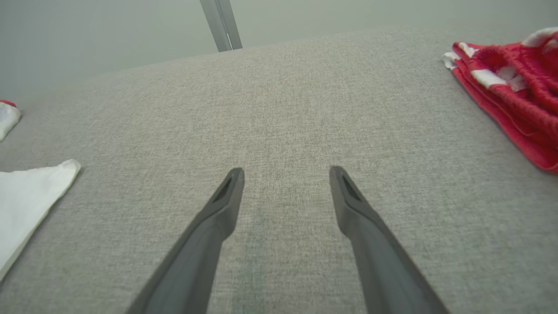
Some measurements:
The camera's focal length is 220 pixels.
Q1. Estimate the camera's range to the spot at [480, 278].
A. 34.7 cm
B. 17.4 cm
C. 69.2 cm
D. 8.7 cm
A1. D.

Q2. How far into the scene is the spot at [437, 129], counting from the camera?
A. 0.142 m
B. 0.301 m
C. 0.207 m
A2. A.

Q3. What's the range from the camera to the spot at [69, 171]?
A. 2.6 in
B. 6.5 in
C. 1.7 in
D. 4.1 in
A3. B.

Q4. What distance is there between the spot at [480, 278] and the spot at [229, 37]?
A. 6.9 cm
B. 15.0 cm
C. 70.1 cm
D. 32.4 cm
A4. C.

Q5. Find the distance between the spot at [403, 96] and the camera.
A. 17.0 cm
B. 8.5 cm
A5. A.

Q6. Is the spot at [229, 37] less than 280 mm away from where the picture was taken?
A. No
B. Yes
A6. A.

